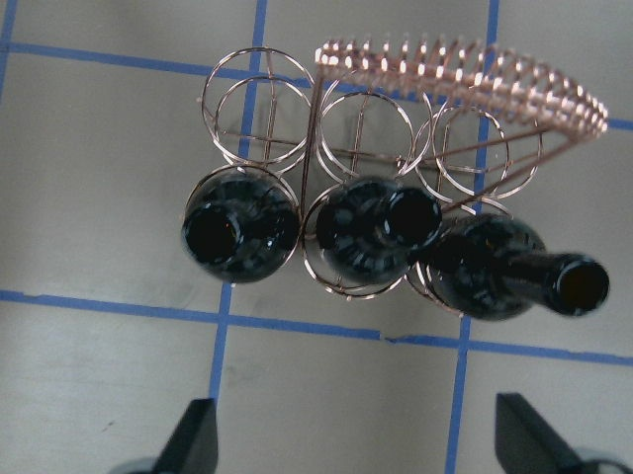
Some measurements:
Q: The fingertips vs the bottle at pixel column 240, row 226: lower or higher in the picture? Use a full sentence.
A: In the picture, the fingertips appear lower than the bottle at pixel column 240, row 226.
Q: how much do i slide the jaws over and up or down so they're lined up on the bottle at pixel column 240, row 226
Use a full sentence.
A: Before approaching the bottle at pixel column 240, row 226, the arm must first move 45 millimetres to the left and 60 millimetres up.
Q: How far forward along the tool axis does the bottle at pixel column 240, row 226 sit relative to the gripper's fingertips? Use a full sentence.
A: The gripper's remaining advance to be level with the bottle at pixel column 240, row 226 is 39 millimetres.
